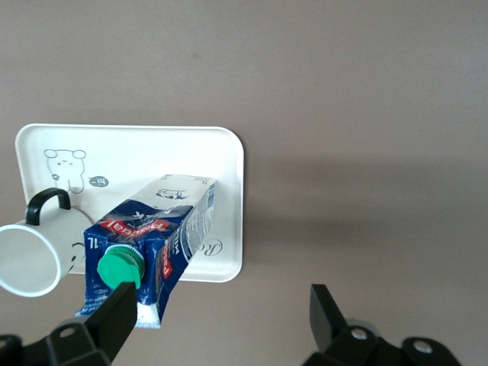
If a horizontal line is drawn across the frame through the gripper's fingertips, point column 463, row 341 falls below it.
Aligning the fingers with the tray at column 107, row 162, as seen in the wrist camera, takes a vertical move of 6.2 centimetres up.
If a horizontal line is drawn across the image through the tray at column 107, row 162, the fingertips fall below it.
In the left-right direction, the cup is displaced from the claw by 27.7 centimetres to the left.
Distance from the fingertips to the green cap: 8.9 centimetres.
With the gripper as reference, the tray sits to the left.
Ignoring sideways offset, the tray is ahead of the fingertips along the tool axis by 24.8 centimetres.
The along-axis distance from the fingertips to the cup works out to 24.5 centimetres.
